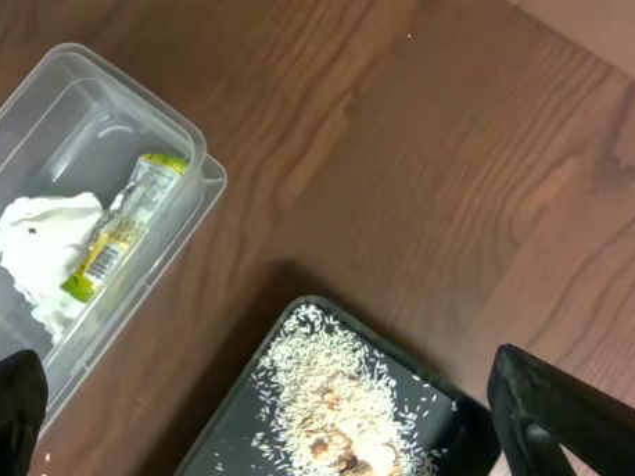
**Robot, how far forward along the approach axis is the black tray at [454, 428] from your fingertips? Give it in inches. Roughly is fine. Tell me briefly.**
7 inches in the pointing direction.

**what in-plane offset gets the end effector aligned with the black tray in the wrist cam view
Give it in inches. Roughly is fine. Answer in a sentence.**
It needs 6 inches right and 9 inches down.

